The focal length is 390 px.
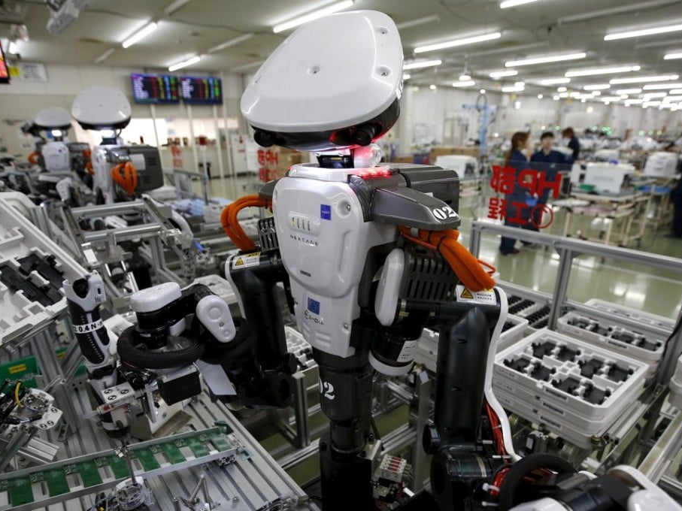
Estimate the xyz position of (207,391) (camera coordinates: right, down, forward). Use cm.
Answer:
(-73, 75, 215)

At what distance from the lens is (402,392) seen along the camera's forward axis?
2609 mm

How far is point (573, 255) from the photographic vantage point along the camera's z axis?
247cm

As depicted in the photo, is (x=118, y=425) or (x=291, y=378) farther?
(x=291, y=378)

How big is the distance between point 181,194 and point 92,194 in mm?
2535

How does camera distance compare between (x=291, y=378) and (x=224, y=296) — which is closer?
(x=291, y=378)

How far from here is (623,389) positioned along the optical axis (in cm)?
191

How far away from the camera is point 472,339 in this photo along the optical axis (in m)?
1.19

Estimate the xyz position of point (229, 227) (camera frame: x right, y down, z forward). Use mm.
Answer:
(-464, -118, 1633)

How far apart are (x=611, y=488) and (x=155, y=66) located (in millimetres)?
15781

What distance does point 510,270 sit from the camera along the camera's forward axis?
19.9 ft

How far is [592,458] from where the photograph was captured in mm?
2712

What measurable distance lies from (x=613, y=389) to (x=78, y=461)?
242 centimetres

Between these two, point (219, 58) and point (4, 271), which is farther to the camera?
point (219, 58)

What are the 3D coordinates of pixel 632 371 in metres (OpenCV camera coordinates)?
(1.60, 0.64, 2.14)

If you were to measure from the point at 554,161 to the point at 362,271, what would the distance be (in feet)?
21.1

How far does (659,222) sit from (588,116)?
1514 centimetres

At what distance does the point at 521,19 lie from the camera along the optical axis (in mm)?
7474

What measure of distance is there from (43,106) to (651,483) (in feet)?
50.6

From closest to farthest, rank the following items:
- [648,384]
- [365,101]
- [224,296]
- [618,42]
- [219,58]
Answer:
[365,101]
[648,384]
[224,296]
[618,42]
[219,58]

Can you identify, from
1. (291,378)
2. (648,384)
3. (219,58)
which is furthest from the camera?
(219,58)

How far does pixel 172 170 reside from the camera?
727 cm

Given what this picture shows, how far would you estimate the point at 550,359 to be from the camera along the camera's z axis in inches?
87.3
